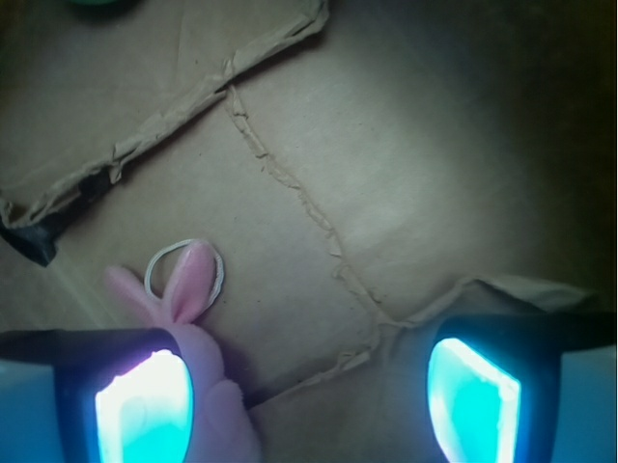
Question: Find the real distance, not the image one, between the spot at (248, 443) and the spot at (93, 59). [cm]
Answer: approximately 14.8 cm

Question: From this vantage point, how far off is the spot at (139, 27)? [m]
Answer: approximately 0.113 m

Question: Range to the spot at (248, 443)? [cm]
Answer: approximately 9.8 cm

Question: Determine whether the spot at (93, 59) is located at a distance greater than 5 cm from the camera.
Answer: yes

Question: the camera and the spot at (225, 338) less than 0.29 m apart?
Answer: yes

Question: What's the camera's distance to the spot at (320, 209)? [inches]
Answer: approximately 4.6 in

